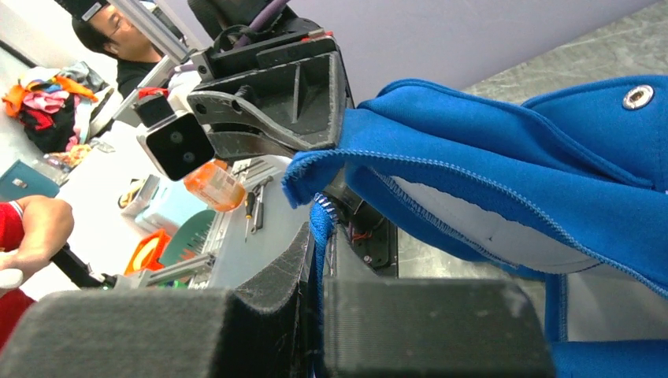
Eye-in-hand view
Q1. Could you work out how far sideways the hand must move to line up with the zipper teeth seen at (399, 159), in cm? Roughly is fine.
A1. It's 3 centimeters to the right.

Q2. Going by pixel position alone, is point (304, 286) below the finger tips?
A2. Yes.

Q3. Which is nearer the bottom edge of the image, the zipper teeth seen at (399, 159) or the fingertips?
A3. The fingertips are closer to the bottom edge than the zipper teeth seen at (399, 159).

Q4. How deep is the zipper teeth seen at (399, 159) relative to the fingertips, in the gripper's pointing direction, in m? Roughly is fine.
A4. 0.02 meters or so.

